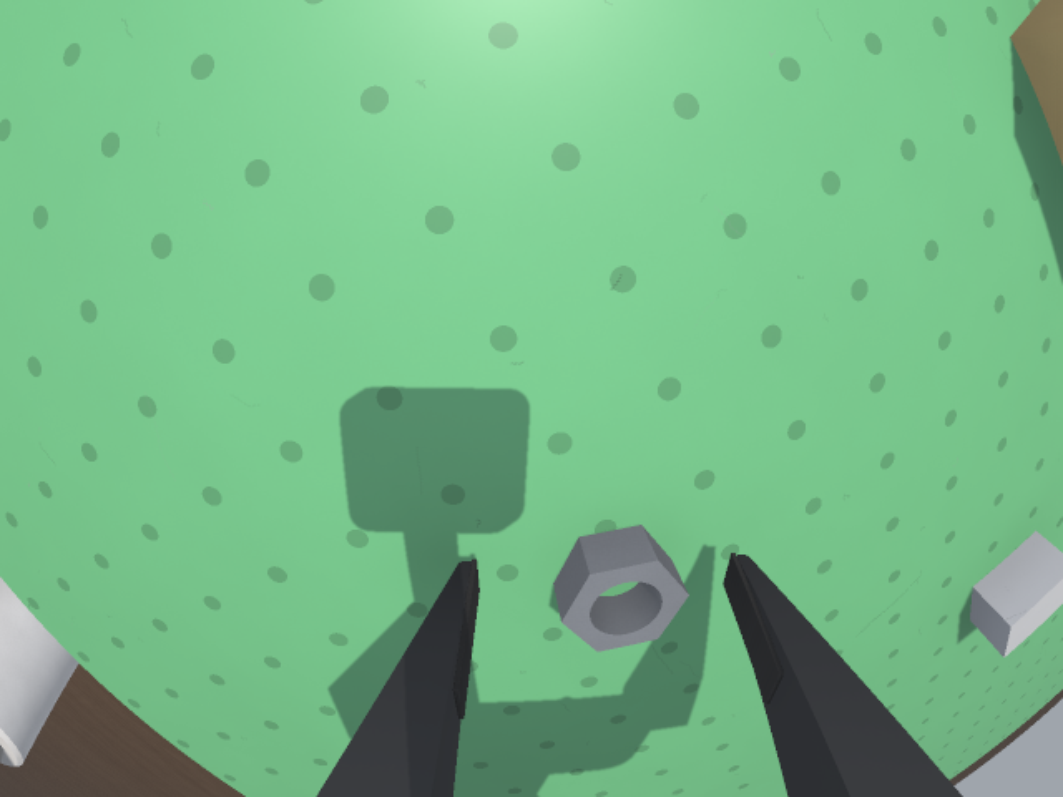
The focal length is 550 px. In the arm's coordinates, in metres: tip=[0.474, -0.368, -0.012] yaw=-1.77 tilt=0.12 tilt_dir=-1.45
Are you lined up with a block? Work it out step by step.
Block: at (1018, 593)
Spot straight below the gripper: (597, 548)
Offset right in the image ≈ 0.211 m
Offset up in the image ≈ -0.054 m
Image right, in the arm's axes = (cos(yaw), sin(yaw)) = (cos(-1.77), sin(-1.77)) = (-0.198, -0.980)
Image up, in the arm's axes = (-sin(yaw), cos(yaw)) = (0.980, -0.198)
Move = offset right × image right + offset up × image up = 0.211 × (-0.198, -0.980) + (-0.054) × (0.980, -0.198) = (-0.095, -0.196) m
Target = tip + move = (0.474, -0.368) + (-0.095, -0.196) = (0.379, -0.564) m
Length of the move = √((-0.095)² + (-0.196)²) = 0.218 m
Lined up (within 0.02 m)? 0.218 ≥ 0.02, so no
